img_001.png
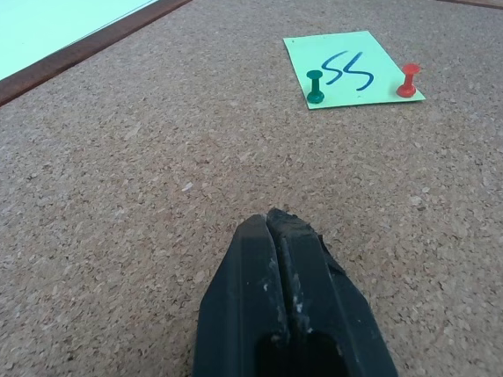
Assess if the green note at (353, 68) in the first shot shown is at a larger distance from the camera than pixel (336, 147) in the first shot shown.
yes
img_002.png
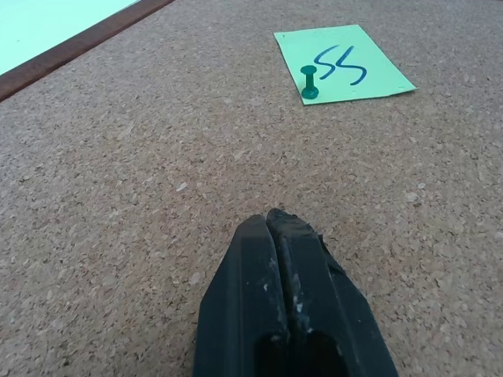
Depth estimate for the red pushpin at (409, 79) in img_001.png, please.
around 15.4 cm
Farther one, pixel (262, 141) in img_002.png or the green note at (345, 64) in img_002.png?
the green note at (345, 64) in img_002.png
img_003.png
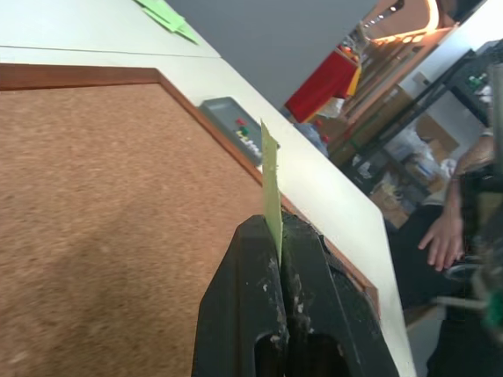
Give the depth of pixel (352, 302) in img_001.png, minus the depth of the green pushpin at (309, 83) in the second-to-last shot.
-8.6 cm
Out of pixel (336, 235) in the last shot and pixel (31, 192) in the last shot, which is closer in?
pixel (31, 192) in the last shot
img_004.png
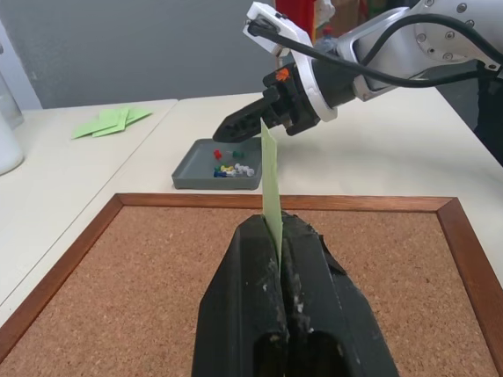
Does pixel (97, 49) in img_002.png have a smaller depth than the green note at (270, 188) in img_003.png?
no
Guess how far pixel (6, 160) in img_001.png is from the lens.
around 13.2 cm
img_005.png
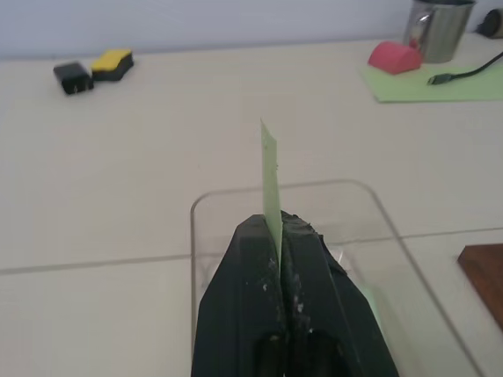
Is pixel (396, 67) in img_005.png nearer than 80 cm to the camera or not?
yes
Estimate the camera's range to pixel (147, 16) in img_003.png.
around 47.9 cm
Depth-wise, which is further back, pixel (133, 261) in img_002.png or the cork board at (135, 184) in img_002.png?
the cork board at (135, 184) in img_002.png
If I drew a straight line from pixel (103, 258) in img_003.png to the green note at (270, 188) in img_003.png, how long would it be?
around 9.1 cm
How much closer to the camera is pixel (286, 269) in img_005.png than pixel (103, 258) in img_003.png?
7.5 cm
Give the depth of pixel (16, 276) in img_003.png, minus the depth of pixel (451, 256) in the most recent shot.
-10.9 cm
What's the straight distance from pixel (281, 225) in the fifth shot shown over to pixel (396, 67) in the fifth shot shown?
around 45.9 cm
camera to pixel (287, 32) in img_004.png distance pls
around 28.6 cm
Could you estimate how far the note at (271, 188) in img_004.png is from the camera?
around 9.2 cm
